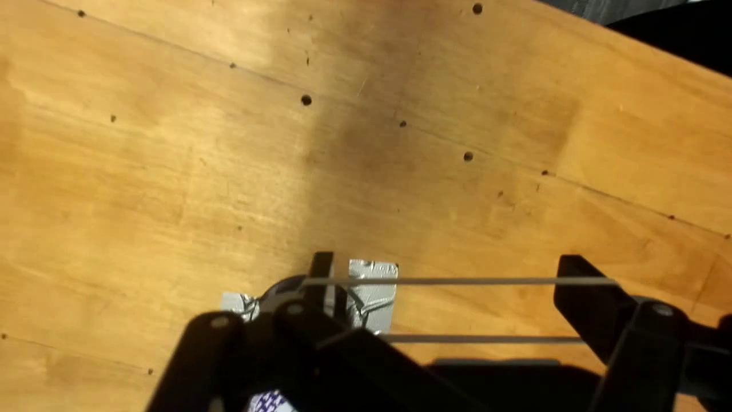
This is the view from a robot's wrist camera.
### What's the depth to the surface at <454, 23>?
About 36.4 centimeters

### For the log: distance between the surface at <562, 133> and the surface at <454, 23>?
About 14.2 centimeters

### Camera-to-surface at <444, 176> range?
About 39.6 centimeters

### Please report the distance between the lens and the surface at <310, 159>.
About 38.4 centimeters

